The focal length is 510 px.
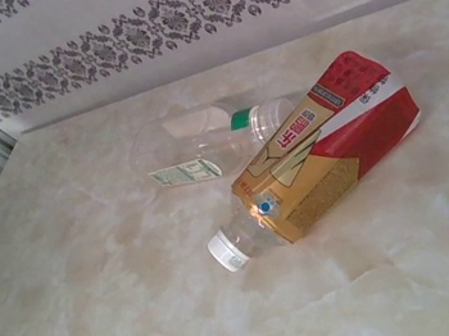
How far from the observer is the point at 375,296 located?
0.332 meters

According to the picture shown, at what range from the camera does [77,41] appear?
24.34 inches

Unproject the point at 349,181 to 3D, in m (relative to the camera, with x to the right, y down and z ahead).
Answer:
(0.089, 0.009, 0.361)

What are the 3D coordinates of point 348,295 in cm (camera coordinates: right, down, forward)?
(8.3, 8.5, 34.4)

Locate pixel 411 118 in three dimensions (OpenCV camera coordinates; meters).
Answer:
(0.134, -0.036, 0.358)

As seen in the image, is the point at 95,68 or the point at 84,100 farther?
the point at 84,100

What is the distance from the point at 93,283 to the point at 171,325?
127 mm

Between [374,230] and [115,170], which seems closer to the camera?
[374,230]

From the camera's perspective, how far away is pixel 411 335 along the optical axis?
307 millimetres

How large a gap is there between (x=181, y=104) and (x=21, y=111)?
32.7 cm

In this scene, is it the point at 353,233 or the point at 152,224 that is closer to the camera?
the point at 353,233

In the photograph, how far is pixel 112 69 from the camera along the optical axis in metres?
0.651

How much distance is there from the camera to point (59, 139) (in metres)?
0.738

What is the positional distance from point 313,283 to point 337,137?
4.16 inches

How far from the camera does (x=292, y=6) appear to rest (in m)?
0.505

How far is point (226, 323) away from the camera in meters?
0.393

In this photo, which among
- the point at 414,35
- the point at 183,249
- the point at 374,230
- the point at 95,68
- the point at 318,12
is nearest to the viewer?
the point at 374,230

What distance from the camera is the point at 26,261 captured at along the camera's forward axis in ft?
2.029

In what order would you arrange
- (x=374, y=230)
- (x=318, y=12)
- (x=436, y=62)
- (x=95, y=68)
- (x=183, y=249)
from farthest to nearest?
1. (x=95, y=68)
2. (x=318, y=12)
3. (x=183, y=249)
4. (x=436, y=62)
5. (x=374, y=230)

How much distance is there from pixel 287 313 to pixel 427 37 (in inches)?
9.95

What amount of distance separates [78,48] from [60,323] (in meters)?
0.325

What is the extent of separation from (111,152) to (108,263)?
6.43 inches

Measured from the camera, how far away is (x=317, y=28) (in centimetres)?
52.0
